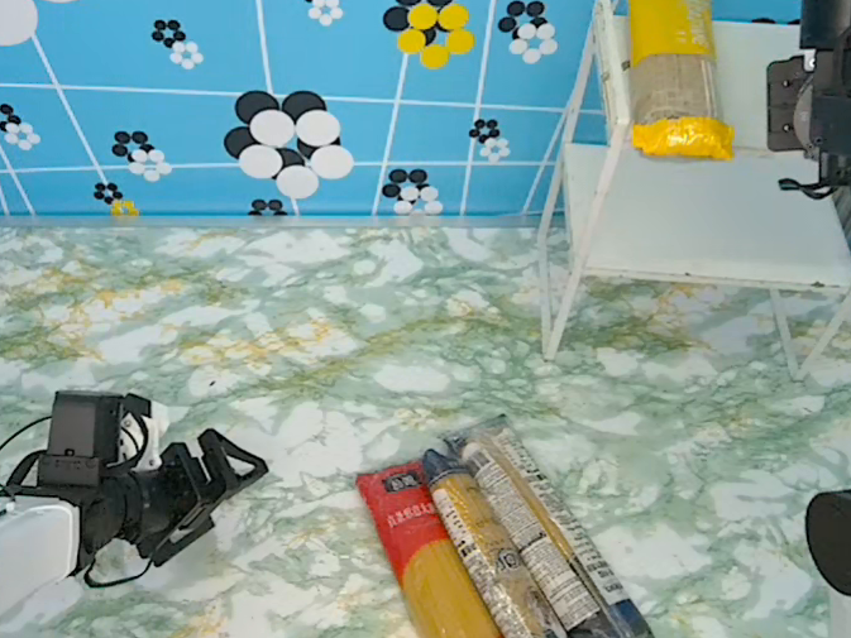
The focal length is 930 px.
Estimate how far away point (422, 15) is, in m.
1.040
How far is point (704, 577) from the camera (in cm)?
91.6
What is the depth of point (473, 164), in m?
1.214
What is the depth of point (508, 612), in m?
0.851
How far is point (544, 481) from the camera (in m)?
0.961
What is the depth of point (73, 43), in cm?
106.2
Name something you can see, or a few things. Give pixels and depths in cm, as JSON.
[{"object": "yellow spaghetti bag", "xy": [675, 110], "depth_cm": 80.0}, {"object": "white two-tier shelf", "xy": [703, 225], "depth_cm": 104.3}, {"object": "clear striped spaghetti bag", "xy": [570, 577], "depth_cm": 88.6}]
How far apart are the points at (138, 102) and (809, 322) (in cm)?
85.3
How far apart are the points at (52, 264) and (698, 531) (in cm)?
82.0
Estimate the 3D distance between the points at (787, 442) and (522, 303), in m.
0.329
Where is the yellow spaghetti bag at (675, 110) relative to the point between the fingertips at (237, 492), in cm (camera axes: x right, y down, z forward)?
39.0, -35.3, -12.7
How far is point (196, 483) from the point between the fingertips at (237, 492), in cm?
10.2
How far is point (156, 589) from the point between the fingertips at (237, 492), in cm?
12.3
